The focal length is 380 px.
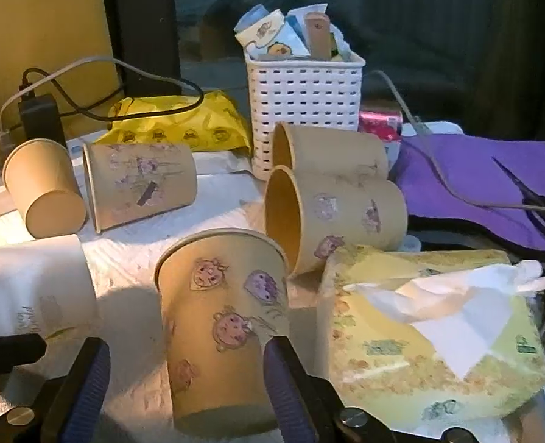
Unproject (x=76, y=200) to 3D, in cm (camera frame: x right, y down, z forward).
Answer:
(-15.2, -1.9, 26.4)

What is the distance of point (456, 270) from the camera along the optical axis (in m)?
0.179

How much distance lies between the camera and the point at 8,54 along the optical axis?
275mm

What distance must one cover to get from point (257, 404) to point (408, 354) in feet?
0.222

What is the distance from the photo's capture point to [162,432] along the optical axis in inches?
6.28

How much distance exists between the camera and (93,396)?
3.48 inches

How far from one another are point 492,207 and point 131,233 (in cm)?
30.3

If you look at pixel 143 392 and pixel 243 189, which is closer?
pixel 143 392

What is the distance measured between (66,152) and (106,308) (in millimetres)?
165

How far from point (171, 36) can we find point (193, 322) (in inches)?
13.58

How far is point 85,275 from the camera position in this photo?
0.177 m

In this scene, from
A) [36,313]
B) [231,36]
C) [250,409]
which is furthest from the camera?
[231,36]

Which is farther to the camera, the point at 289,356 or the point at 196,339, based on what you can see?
the point at 196,339

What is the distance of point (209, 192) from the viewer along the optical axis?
0.336 m

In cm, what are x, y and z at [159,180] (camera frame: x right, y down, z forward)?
(-8.4, -3.2, 27.3)

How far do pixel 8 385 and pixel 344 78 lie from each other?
1.089 feet

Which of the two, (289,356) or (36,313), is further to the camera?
(36,313)

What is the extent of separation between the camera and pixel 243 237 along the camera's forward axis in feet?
0.591

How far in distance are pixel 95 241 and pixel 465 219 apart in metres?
0.294

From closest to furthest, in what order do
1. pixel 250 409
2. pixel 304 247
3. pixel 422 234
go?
pixel 250 409
pixel 304 247
pixel 422 234

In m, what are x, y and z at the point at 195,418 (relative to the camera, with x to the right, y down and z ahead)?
(-0.028, 0.079, 0.133)

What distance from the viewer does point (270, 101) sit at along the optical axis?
306mm

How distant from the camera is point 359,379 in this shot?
14.7cm
